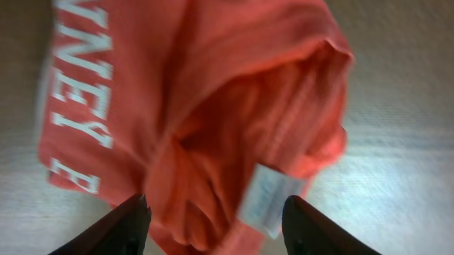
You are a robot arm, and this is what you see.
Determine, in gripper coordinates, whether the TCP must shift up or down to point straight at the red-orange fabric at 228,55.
up
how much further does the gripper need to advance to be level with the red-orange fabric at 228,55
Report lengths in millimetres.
84
